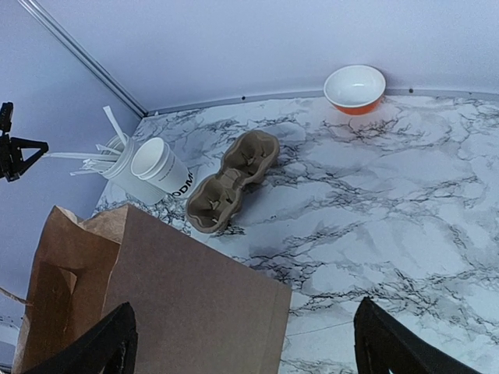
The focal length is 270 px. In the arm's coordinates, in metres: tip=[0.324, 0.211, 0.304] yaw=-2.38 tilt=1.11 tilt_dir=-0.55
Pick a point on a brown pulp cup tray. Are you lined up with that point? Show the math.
Brown pulp cup tray: at (215, 200)
Going straight down, the gripper lands at: (341, 330)
Gap right in the image ≈ -0.200 m
Gap up in the image ≈ 0.254 m
Image right, in the arm's axes = (cos(yaw), sin(yaw)) = (cos(-2.38), sin(-2.38)) = (-0.724, -0.690)
Image up, in the arm's axes = (-sin(yaw), cos(yaw)) = (0.690, -0.724)
Move = gap right × image right + gap up × image up = -0.200 × (-0.724, -0.690) + 0.254 × (0.690, -0.724) = (0.320, -0.046) m
New position = tip + move = (0.324, 0.211) + (0.320, -0.046) = (0.644, 0.165) m
Distance to move = √(0.320² + (-0.046)²) = 0.323 m
Lined up (within 0.02 m)? 0.323 ≥ 0.02, so no
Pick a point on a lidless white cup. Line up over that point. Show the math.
Lidless white cup: at (157, 165)
Going straight down, the gripper lands at: (341, 330)
Gap right in the image ≈ -0.266 m
Gap up in the image ≈ 0.291 m
Image right, in the arm's axes = (cos(yaw), sin(yaw)) = (cos(-2.38), sin(-2.38)) = (-0.724, -0.690)
Image up, in the arm's axes = (-sin(yaw), cos(yaw)) = (0.690, -0.724)
Move = gap right × image right + gap up × image up = -0.266 × (-0.724, -0.690) + 0.291 × (0.690, -0.724) = (0.393, -0.027) m
New position = tip + move = (0.324, 0.211) + (0.393, -0.027) = (0.717, 0.184) m
Distance to move = √(0.393² + (-0.027)²) = 0.394 m
Lined up to begin with (within 0.02 m)? 0.394 ≥ 0.02, so no
